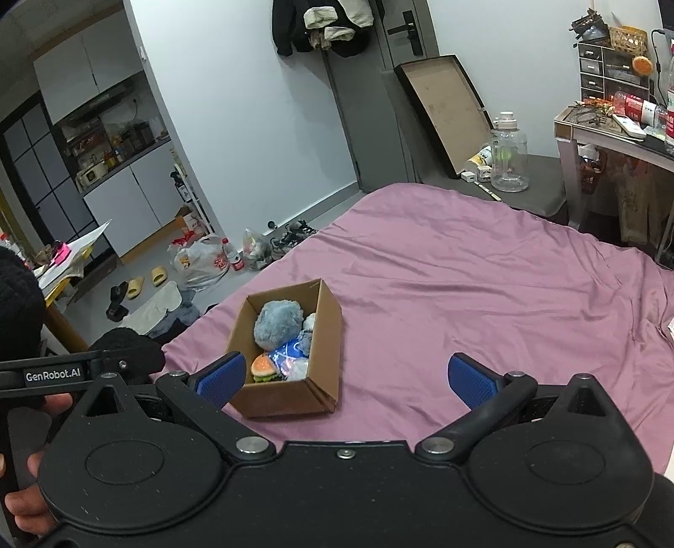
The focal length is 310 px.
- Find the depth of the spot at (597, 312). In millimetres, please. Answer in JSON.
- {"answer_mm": 381}
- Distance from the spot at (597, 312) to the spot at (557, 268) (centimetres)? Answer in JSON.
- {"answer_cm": 11.9}
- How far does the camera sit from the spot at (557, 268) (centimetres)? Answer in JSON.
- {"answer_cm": 47.0}
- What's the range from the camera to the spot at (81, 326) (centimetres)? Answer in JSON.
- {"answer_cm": 176.3}
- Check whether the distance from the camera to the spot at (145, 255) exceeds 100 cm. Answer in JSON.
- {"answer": true}
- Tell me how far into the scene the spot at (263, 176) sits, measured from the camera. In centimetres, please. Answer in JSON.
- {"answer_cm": 159.3}
